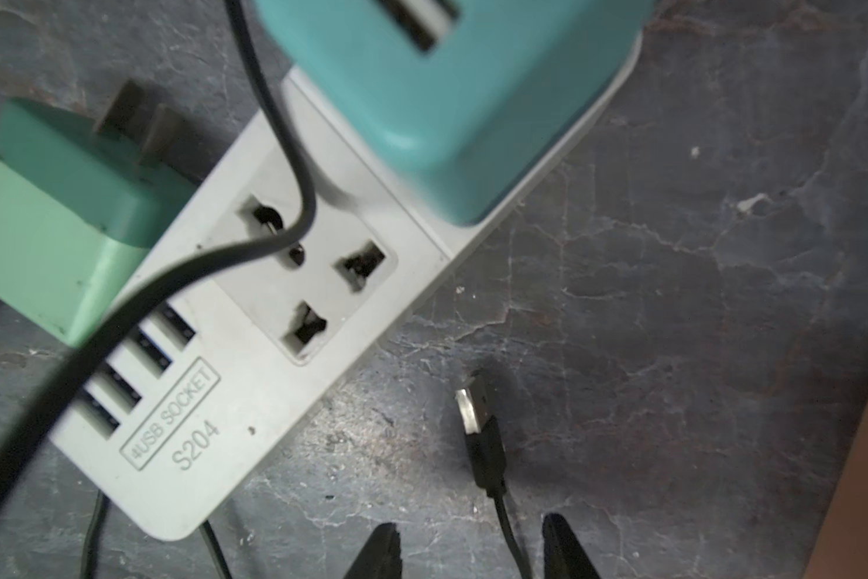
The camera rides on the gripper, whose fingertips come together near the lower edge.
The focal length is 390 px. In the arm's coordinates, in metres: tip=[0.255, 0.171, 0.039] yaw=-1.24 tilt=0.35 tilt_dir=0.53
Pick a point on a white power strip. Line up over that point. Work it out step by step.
White power strip: at (224, 369)
Spot straight below the gripper: (476, 488)
Gap right in the picture ≈ -0.060 m
Gap up in the picture ≈ 0.042 m
Picture right, in the arm's axes = (cos(yaw), sin(yaw)) = (cos(-1.24), sin(-1.24)) = (0.325, -0.946)
Picture up, in the arm's axes = (-sin(yaw), cos(yaw)) = (0.946, 0.325)
Move = gap right × picture right + gap up × picture up = -0.060 × (0.325, -0.946) + 0.042 × (0.946, 0.325) = (0.020, 0.070) m
Goal = tip + move = (0.255, 0.171) + (0.020, 0.070) = (0.275, 0.241) m
Length of the move = √(0.020² + 0.070²) = 0.073 m
Lined up before moving (within 0.02 m)? 0.073 ≥ 0.02, so no
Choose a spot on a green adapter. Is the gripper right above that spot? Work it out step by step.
Green adapter: at (79, 199)
Spot straight below the gripper: (476, 488)
Gap right in the picture ≈ -0.094 m
Gap up in the picture ≈ 0.079 m
Picture right, in the arm's axes = (cos(yaw), sin(yaw)) = (cos(-1.24), sin(-1.24)) = (0.325, -0.946)
Picture up, in the arm's axes = (-sin(yaw), cos(yaw)) = (0.946, 0.325)
Move = gap right × picture right + gap up × picture up = -0.094 × (0.325, -0.946) + 0.079 × (0.946, 0.325) = (0.044, 0.115) m
Goal = tip + move = (0.255, 0.171) + (0.044, 0.115) = (0.299, 0.286) m
Length of the move = √(0.044² + 0.115²) = 0.123 m
Lined up (within 0.02 m)? 0.123 ≥ 0.02, so no
